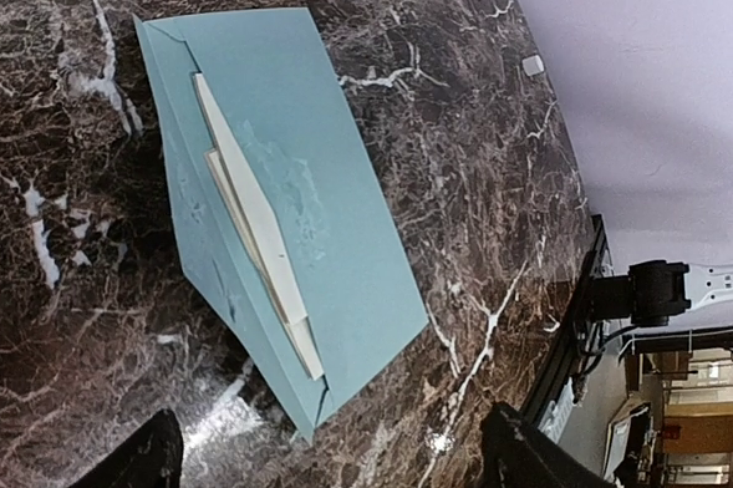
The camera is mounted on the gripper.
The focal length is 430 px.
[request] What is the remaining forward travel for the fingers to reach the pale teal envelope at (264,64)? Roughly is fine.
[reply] That'd be 7 in.
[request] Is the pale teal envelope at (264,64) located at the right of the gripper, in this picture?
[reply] no
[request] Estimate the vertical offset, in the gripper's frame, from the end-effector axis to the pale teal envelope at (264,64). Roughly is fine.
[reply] It's 3 in up in the gripper's frame.
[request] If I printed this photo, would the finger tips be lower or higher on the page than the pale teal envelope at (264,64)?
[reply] The finger tips are lower in the photo.
